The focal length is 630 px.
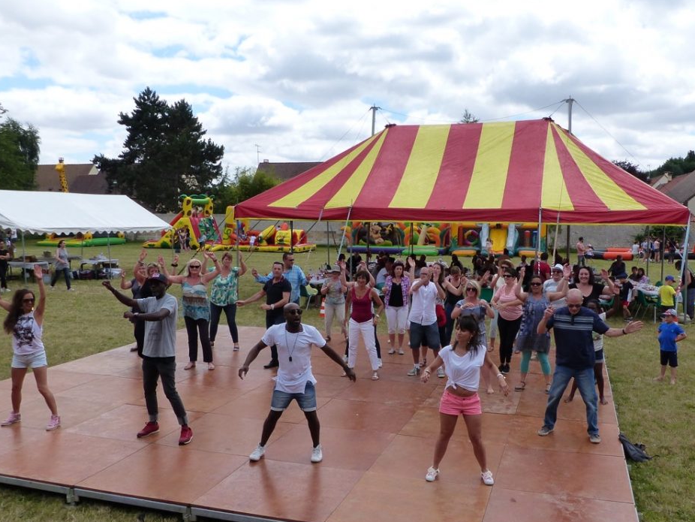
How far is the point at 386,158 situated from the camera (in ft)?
47.2

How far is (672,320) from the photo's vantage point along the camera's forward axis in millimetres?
8511

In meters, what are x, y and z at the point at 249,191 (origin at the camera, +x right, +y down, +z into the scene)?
(-7.28, -5.12, 47.11)

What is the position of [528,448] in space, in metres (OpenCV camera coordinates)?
(1.75, 1.82, 5.97)

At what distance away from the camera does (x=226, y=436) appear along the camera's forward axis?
20.5 feet

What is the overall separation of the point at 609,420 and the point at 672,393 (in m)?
1.98

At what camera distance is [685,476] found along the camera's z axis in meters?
5.55

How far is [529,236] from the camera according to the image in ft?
105

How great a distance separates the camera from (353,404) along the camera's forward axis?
7.38 meters

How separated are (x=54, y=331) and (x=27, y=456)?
278 inches

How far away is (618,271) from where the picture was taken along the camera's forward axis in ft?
52.3

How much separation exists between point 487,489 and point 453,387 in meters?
0.90

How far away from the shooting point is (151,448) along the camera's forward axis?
593cm

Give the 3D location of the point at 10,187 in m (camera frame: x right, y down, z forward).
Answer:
(-24.22, -5.27, 45.89)

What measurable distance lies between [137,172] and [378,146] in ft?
129

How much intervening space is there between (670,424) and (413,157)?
8.70 metres

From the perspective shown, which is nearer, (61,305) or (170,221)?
(61,305)

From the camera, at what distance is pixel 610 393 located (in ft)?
25.9

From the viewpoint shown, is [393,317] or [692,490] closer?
[692,490]

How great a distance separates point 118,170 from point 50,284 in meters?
33.6

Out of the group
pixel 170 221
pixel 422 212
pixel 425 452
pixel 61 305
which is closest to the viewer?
pixel 425 452

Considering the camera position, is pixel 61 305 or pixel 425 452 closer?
pixel 425 452

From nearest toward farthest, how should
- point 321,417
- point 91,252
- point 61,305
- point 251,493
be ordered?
1. point 251,493
2. point 321,417
3. point 61,305
4. point 91,252
